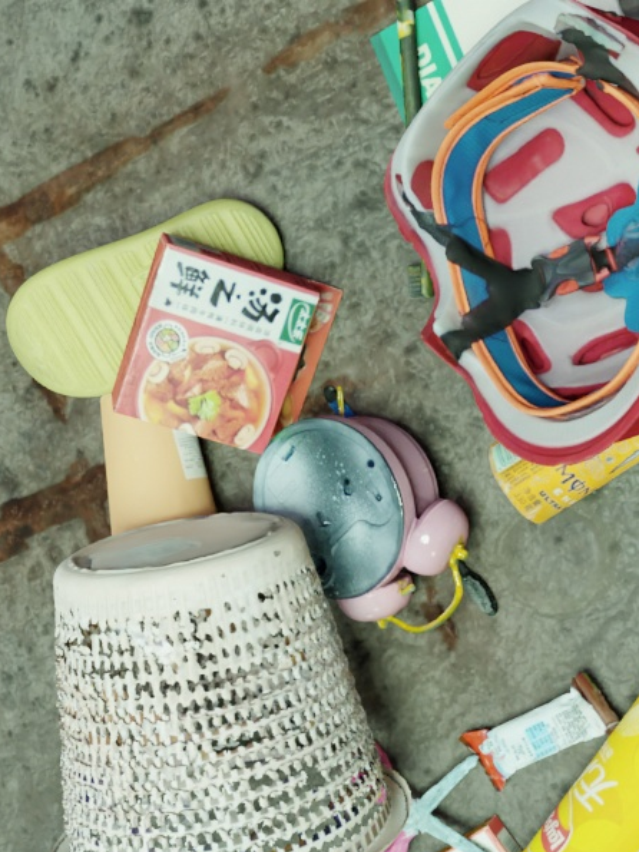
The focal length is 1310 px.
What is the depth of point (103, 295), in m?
0.846
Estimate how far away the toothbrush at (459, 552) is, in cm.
86.3
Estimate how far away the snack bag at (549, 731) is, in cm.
84.3
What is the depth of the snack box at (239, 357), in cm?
84.4
